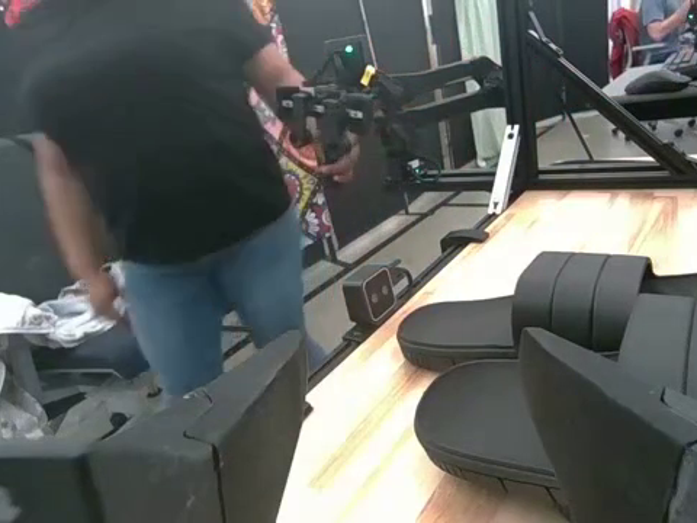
Operator: Quick one: depth of the spot at (283, 455)?
Robot: The distance between the lens and the spot at (283, 455) is 8.7 cm.
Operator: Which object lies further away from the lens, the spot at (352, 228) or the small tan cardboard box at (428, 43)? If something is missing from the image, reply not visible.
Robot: not visible
